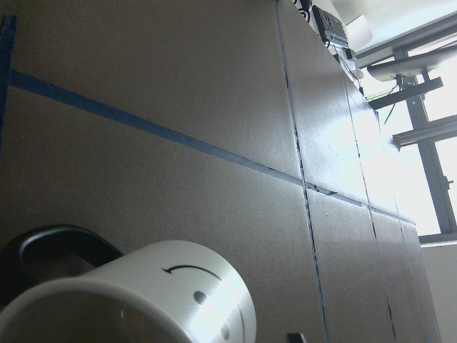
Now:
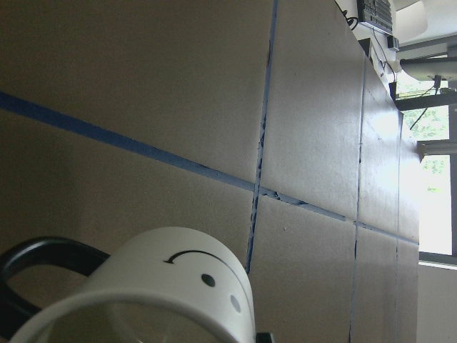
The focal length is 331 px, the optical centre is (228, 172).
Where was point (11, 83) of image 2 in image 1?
[171, 122]
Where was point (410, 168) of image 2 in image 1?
[393, 158]
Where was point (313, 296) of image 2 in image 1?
[356, 271]
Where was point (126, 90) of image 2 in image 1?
[222, 118]
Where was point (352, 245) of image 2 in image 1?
[371, 226]
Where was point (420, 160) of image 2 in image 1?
[399, 150]
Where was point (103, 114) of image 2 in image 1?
[215, 137]
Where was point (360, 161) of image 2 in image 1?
[359, 155]
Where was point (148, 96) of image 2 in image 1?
[233, 121]
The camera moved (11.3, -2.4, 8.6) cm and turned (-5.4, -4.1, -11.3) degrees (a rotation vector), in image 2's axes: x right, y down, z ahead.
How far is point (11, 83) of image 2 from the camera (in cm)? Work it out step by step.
Same point in image 1: (171, 122)
Lens distortion: small
Without the rotation = (171, 122) rotated by (5.4, 4.1, 11.3) degrees = (208, 82)
Shift in x = 208 - 11 = 197 px
Pixels from centre = 208 - 228 = -20 px
Depth = (focal length * move right - pixels from centre * move ahead) / shift = (331 * 11.3 - (-20) * 8.6) / 197 = (3740.3 - (-172)) / 197 = 3912.3 / 197 = 19.9 cm
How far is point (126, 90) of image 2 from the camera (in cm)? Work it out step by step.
Same point in image 1: (222, 118)
Lens distortion: small
Without the rotation = (222, 118) rotated by (5.4, 4.1, 11.3) degrees = (260, 88)
Shift in x = 260 - 126 = 134 px
Pixels from centre = 260 - 228 = 32 px
Depth = (focal length * move right - pixels from centre * move ahead) / shift = (331 * 11.3 - 32 * 8.6) / 134 = (3740.3 - 275.2) / 134 = 3465.1 / 134 = 25.9 cm
